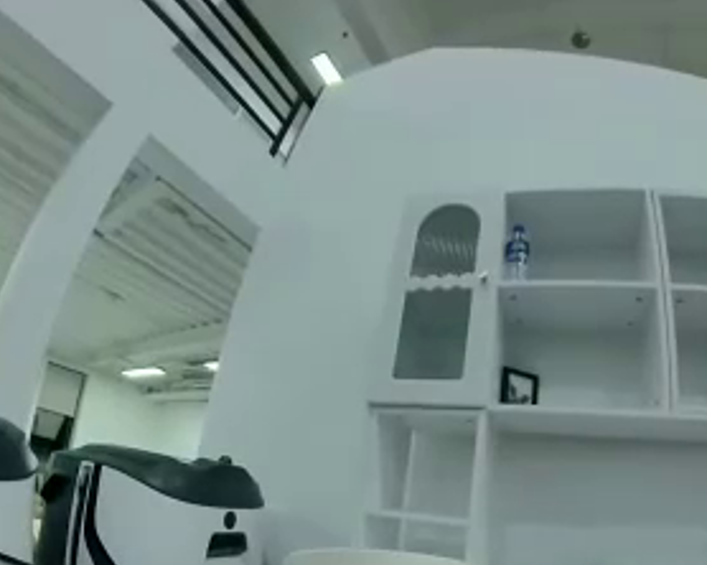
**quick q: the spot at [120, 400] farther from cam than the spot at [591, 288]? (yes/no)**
yes

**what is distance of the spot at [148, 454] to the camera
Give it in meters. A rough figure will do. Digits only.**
1.0

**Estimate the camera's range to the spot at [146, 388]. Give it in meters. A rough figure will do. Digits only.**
5.7

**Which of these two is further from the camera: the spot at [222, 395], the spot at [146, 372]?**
spot at [146, 372]

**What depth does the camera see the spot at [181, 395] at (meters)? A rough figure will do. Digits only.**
5.1

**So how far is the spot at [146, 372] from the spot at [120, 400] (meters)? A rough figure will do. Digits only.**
0.8

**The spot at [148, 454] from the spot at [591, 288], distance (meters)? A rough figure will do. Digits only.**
1.3

